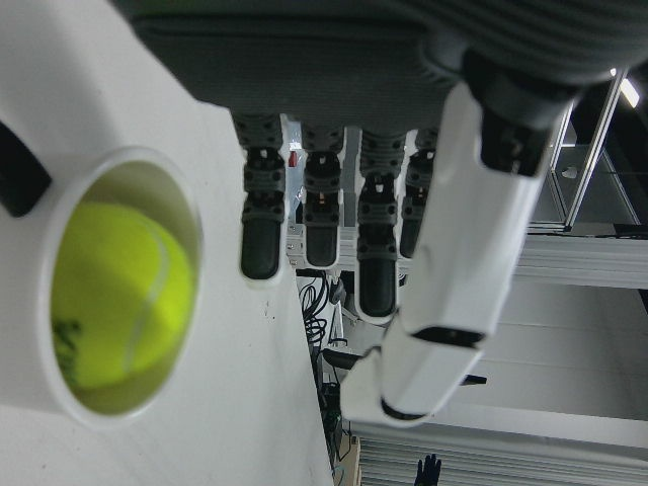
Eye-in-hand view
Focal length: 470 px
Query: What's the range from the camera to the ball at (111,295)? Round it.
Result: 18 cm.
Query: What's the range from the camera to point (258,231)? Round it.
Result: 20 cm.
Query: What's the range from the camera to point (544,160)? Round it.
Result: 7 cm.
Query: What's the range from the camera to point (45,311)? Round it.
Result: 15 cm.
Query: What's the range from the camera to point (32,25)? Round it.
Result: 22 cm.
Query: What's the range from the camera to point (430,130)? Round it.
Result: 15 cm.
